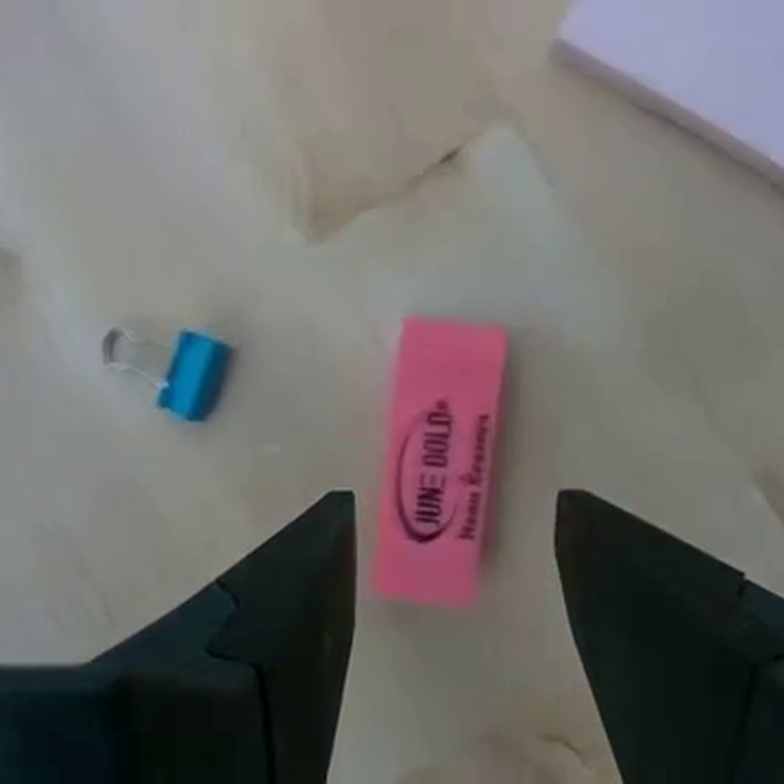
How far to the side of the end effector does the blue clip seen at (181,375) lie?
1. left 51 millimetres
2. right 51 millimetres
1. left 51 millimetres
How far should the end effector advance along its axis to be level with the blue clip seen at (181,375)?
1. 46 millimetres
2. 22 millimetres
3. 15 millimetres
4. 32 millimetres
4. 32 millimetres
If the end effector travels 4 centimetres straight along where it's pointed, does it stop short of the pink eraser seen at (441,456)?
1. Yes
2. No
2. No
